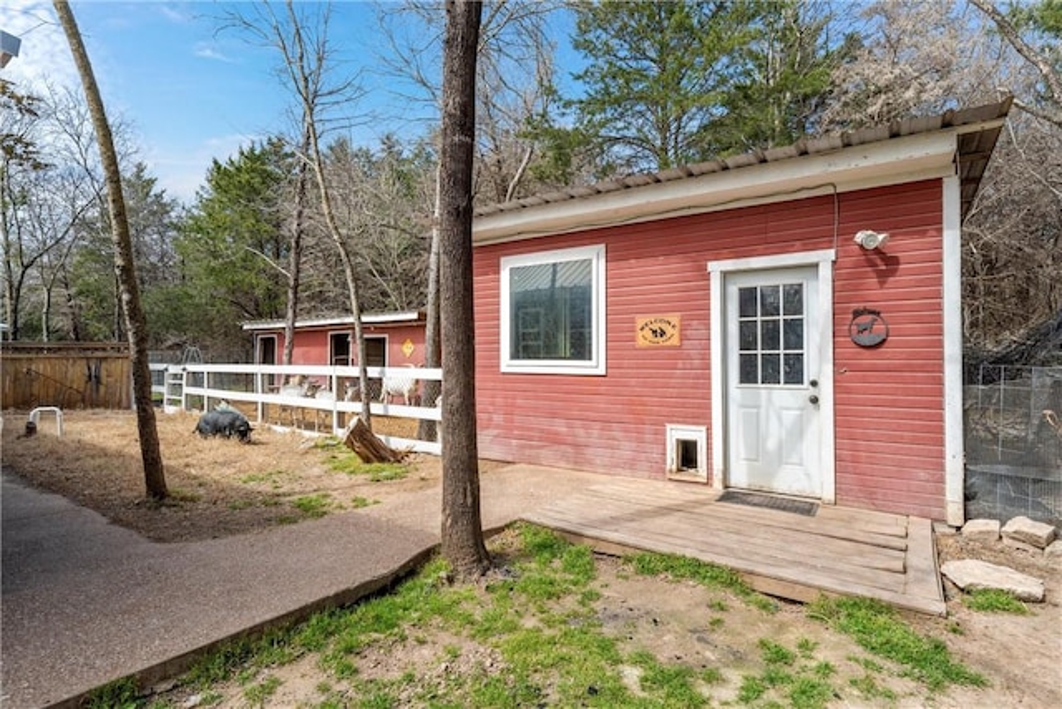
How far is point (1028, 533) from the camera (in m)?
3.476
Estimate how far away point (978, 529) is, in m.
3.582
